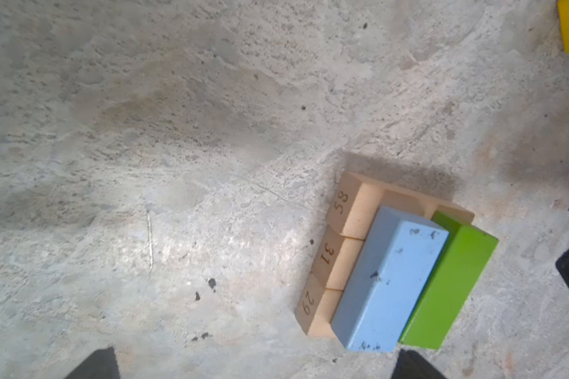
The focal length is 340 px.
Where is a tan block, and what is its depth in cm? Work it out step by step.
Location: (319, 300)
Edge pixels: (312, 337), (322, 285)
Span in pixels = √((322 - 312)² + (337 - 285)²) = 53 px
Real span ≈ 2.4 cm
Depth = focal length × real span / span in pixels = 340 × 2.4 / 53 = 15.4 cm
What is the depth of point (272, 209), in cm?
15.0
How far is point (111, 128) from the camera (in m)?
0.119
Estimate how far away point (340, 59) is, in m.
0.138
